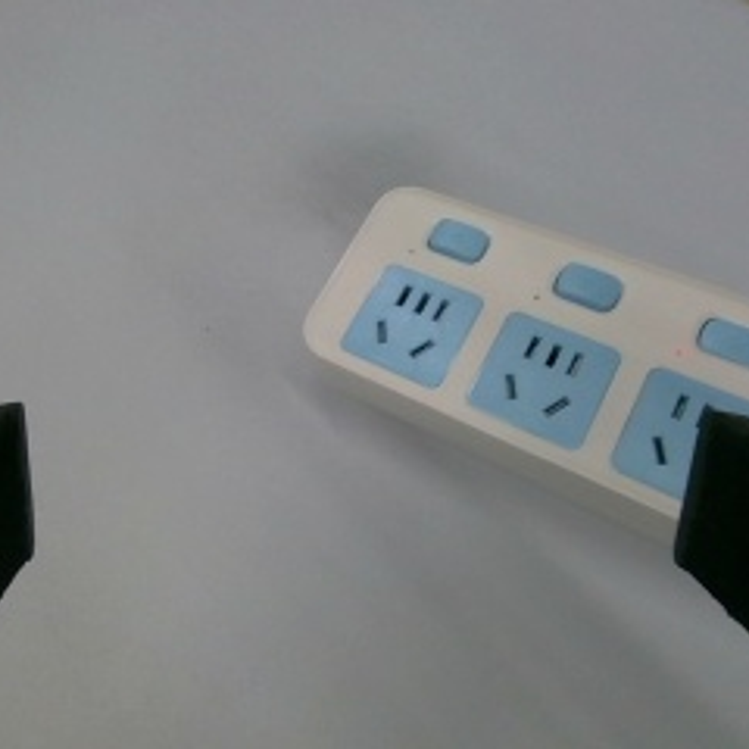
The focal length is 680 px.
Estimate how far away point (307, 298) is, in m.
0.254
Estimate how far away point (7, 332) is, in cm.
27.9
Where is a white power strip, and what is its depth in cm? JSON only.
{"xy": [535, 344], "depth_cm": 20.0}
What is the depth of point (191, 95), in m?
0.309
